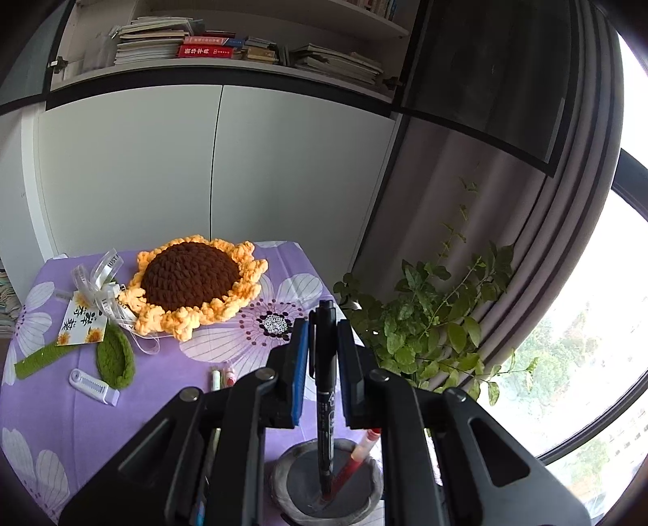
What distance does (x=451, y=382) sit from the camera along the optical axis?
49.9cm

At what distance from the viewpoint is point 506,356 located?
0.51m

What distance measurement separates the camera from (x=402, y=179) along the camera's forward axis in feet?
2.56

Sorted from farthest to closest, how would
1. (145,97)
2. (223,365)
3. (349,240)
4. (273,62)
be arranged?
(349,240)
(273,62)
(145,97)
(223,365)

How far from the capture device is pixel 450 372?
1.752 feet

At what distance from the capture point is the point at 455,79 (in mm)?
466

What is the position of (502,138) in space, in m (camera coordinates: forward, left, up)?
(0.410, -0.407, 0.291)

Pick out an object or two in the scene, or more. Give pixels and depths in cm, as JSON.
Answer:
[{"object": "black marker", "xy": [326, 389], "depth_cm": 11.2}]

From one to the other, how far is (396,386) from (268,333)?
0.886 ft

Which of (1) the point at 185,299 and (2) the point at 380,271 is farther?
(2) the point at 380,271

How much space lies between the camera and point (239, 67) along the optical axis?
0.41 m

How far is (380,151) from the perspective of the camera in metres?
0.72

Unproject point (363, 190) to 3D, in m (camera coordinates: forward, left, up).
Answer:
(0.786, -0.123, 0.244)

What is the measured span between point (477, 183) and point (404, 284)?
339 mm

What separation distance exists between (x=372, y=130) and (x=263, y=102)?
0.34 meters

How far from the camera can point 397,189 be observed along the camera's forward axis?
31.84 inches

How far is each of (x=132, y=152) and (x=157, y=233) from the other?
0.759ft

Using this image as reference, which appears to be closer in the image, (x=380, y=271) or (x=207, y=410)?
(x=207, y=410)
